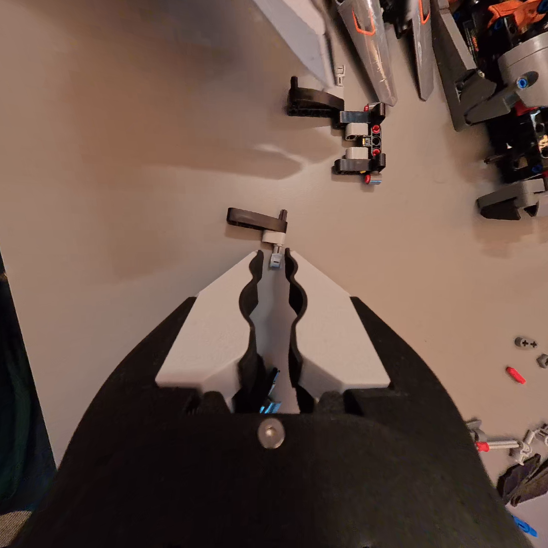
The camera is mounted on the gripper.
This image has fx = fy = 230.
Q: Let me know the depth of the spot at 29,48. In mm, please. Tell me briefly.
A: The spot at 29,48 is at a depth of 141 millimeters.
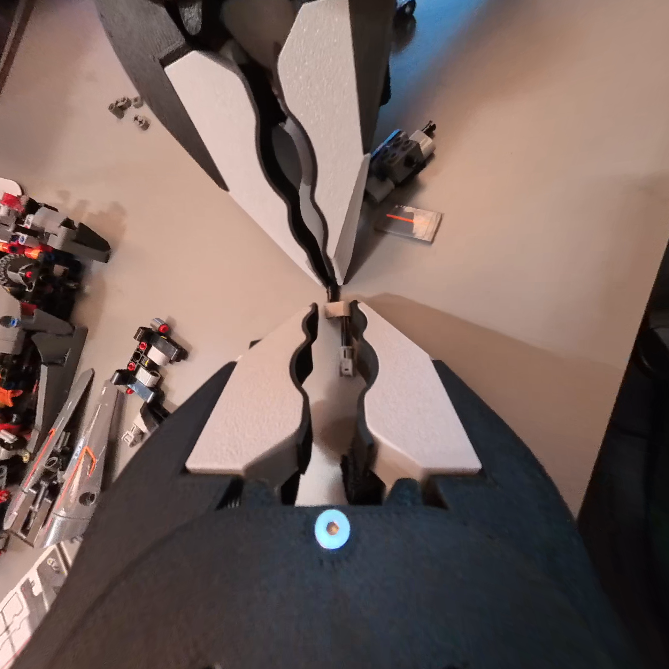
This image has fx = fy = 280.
Q: Let me know the depth of the spot at 15,270. In mm, please. Tell me briefly.
A: The spot at 15,270 is at a depth of 220 millimeters.
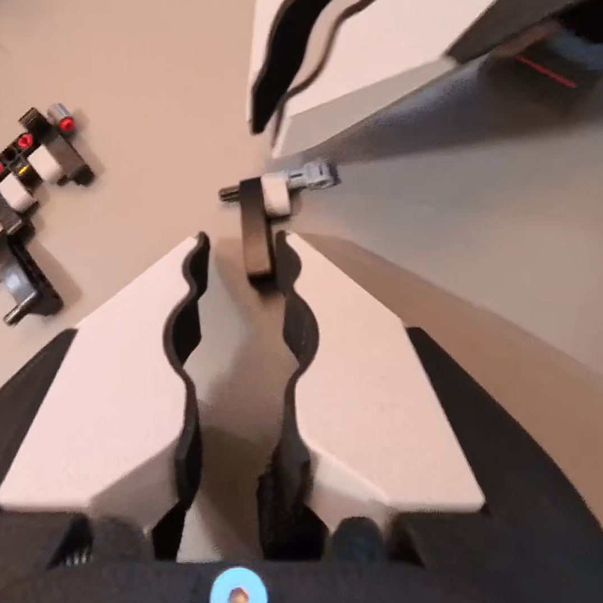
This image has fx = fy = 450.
Q: Let me know the depth of the spot at 457,386. In mm, please. Tell me briefly.
A: The spot at 457,386 is at a depth of 86 millimeters.
